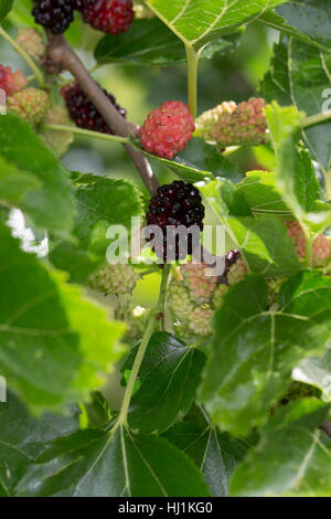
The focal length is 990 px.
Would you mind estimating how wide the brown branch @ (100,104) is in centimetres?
0.5 centimeters

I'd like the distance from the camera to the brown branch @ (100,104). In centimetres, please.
33.6 centimeters

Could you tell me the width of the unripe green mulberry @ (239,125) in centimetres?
1.3 centimeters

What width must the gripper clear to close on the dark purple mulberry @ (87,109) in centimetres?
1.6 centimeters

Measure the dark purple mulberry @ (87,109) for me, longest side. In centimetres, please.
2.3 centimeters

